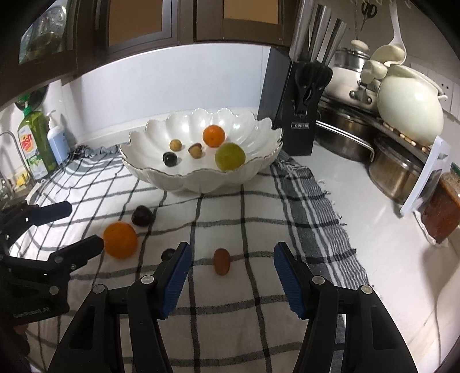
The camera is separated from the small brown fruit at <222, 261> by 170mm.
A string stretched from the small brown fruit at <222, 261> to the green fruit at <230, 156> would measure 157mm.
A grasp on the small brown fruit at <222, 261> requires a jaw opening of about 19mm.
